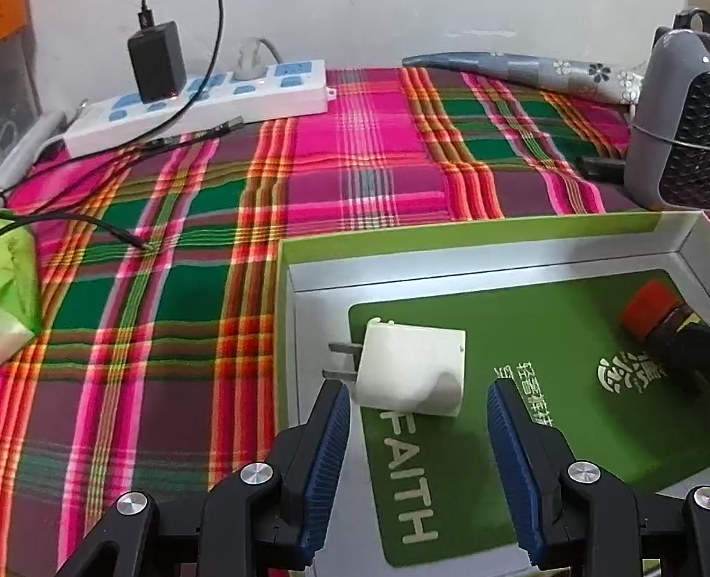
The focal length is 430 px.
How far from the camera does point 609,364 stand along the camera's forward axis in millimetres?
169

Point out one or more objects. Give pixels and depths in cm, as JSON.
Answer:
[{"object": "charger", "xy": [413, 368], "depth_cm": 15.5}]

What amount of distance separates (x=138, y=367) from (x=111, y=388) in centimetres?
1.8

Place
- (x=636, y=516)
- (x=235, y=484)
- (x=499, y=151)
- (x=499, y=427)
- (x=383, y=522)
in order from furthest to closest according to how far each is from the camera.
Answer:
(x=499, y=151) → (x=383, y=522) → (x=499, y=427) → (x=235, y=484) → (x=636, y=516)

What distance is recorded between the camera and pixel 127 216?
0.26 m

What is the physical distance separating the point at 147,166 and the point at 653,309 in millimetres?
352

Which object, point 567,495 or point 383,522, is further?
point 383,522

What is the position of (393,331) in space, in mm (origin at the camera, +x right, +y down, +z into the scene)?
(15, 17, 165)

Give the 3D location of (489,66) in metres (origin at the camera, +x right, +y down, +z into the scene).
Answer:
(0.131, -0.227, 0.378)

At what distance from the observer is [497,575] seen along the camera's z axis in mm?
118

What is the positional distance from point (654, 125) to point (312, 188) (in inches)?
8.55

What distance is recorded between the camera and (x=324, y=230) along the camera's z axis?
0.24 meters

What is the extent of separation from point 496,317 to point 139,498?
165mm

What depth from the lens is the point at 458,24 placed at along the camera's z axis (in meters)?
0.48

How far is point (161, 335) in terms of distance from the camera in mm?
195

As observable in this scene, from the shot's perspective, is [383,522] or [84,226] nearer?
[383,522]

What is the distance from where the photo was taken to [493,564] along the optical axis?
121mm

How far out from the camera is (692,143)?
0.19m
